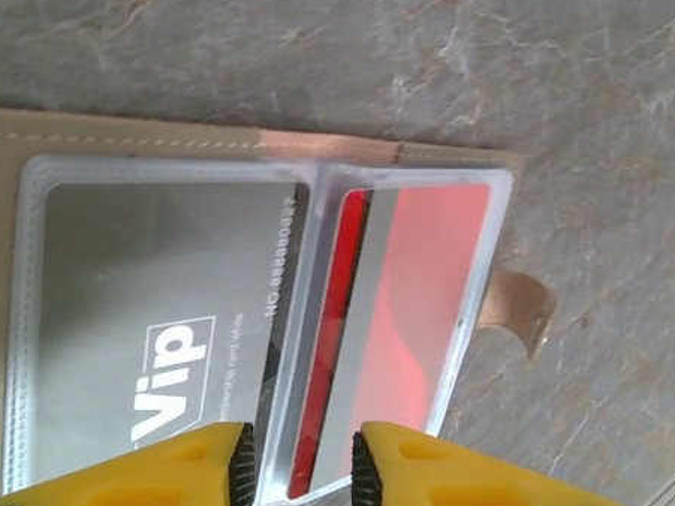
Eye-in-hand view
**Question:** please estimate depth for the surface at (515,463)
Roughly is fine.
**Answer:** approximately 11 in

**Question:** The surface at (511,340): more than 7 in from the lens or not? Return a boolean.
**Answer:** true

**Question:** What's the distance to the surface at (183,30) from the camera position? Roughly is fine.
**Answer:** approximately 4 in

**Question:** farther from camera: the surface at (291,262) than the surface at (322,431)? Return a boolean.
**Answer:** false

